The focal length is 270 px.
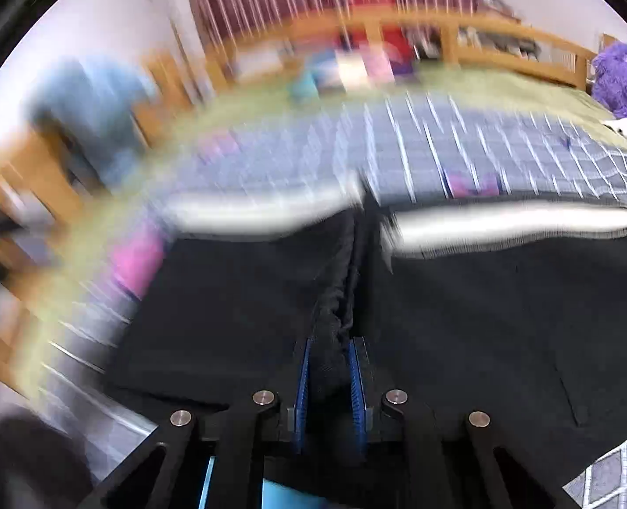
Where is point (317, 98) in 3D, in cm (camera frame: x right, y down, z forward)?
(0.6, -40.9, 62.6)

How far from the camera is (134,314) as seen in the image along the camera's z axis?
0.261 m

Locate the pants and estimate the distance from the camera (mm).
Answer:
[522,311], 148 mm

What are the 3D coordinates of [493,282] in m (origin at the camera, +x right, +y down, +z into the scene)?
(0.135, 0.019, 0.171)

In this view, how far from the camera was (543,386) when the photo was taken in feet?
0.361

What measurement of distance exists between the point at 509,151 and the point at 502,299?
0.274 metres

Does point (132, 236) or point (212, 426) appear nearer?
point (212, 426)

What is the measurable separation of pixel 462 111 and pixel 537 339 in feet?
1.493

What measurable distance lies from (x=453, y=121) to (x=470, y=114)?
0.193 ft

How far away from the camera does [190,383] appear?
0.584 feet

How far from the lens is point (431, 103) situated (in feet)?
1.447

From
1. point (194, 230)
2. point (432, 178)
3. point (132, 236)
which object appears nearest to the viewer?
point (432, 178)

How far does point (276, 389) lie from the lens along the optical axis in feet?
0.263

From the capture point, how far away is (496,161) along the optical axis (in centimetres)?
29.1

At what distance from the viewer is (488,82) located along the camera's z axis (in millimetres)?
589

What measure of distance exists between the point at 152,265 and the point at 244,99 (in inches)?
33.36

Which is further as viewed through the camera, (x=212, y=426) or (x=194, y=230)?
(x=194, y=230)

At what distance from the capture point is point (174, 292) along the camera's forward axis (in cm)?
26.0
